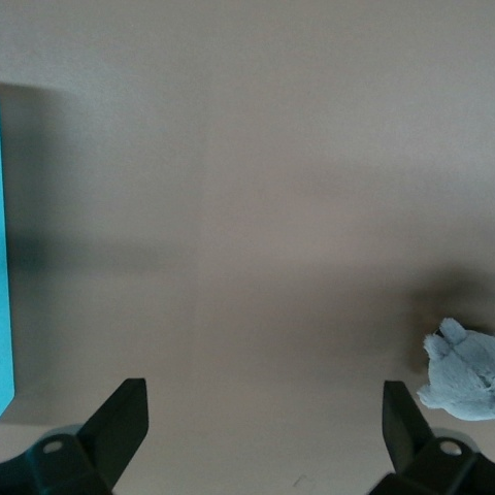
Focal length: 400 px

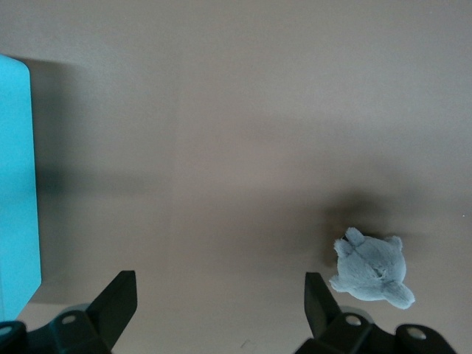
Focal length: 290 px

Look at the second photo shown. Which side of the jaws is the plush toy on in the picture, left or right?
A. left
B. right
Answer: B
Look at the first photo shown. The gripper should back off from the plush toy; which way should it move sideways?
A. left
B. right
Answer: A
